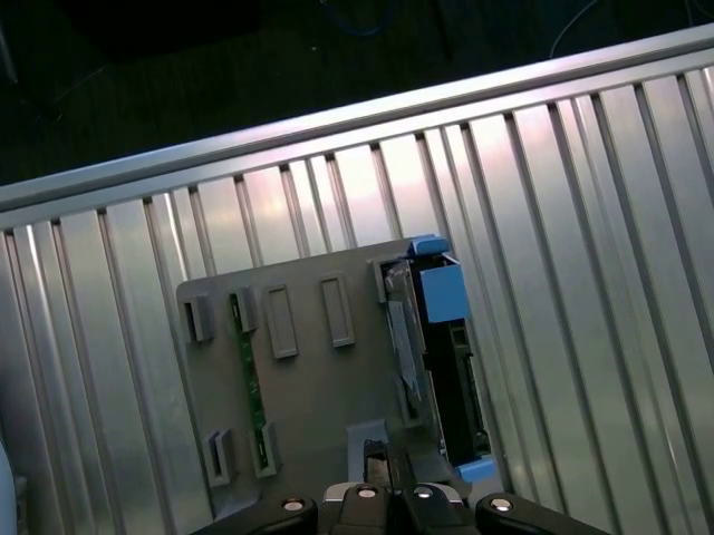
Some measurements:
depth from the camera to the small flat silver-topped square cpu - Not in frame.
